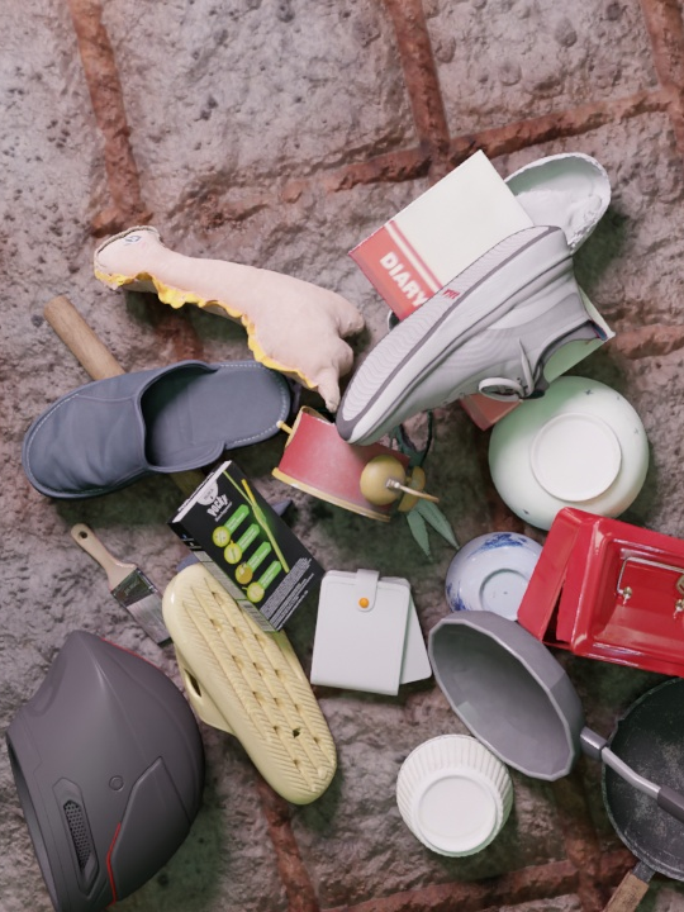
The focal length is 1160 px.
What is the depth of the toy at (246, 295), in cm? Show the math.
Edge pixels: (110, 237), (350, 370)
True size across the view: about 25.6 cm
Apparent size = sqrt((350 - 110)^2 + (370 - 237)^2) = 274 px
Distance from the camera = focal length * true size / apparent size = 1160 * 25.6 / 274 = 108.4 cm
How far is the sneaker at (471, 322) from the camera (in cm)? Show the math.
Edge pixels: (344, 440), (572, 256)
True size across the view: about 25.7 cm
Apparent size = sqrt((572 - 344)^2 + (440 - 256)^2) = 293 px
Distance from the camera = focal length * true size / apparent size = 1160 * 25.7 / 293 = 101.7 cm
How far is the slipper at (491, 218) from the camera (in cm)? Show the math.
Edge pixels: (363, 271), (607, 171)
True size across the view: about 24.7 cm
Apparent size = sqrt((607 - 363)^2 + (271 - 171)^2) = 264 px
Distance from the camera = focal length * true size / apparent size = 1160 * 24.7 / 264 = 108.5 cm
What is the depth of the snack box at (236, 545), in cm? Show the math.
Edge pixels: (197, 487), (301, 603)
True size across the view: about 14.6 cm
Apparent size = sqrt((301 - 197)^2 + (603 - 487)^2) = 156 px
Distance from the camera = focal length * true size / apparent size = 1160 * 14.6 / 156 = 108.6 cm
